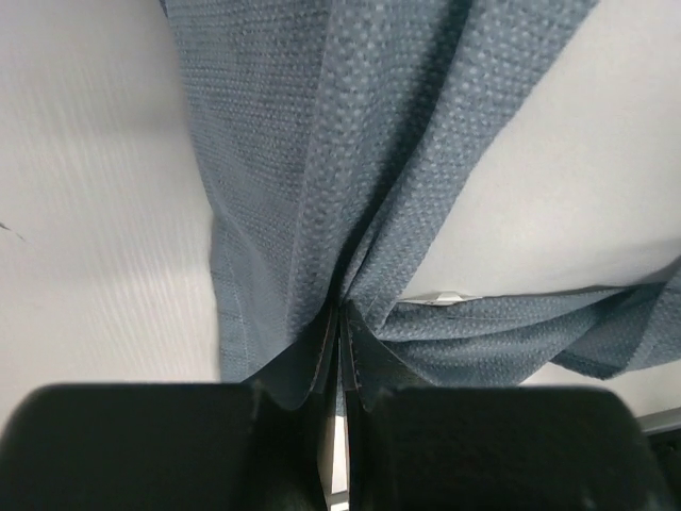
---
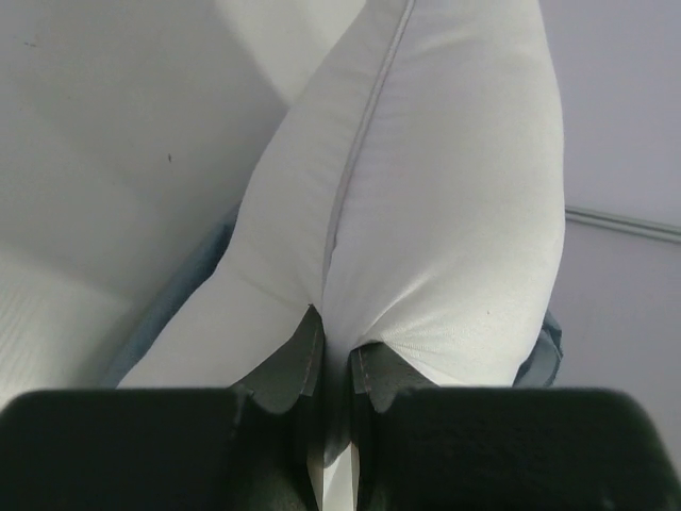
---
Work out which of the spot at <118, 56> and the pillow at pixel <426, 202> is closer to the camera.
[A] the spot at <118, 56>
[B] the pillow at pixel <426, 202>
B
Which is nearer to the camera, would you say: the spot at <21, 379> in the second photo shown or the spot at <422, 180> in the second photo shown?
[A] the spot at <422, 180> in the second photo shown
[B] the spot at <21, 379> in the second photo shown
A
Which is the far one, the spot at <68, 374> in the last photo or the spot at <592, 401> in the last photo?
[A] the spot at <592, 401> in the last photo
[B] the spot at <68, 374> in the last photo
B
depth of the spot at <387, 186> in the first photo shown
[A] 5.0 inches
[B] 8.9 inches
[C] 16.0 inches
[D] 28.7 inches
A
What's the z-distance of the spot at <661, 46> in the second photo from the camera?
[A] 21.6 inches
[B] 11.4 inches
A
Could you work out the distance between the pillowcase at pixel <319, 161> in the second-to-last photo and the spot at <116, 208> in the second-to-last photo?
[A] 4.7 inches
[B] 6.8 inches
B
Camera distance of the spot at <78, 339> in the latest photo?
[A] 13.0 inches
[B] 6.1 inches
A
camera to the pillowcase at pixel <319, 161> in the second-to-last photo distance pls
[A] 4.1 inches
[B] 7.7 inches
A
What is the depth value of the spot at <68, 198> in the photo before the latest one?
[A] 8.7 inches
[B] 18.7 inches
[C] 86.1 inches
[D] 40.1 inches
A
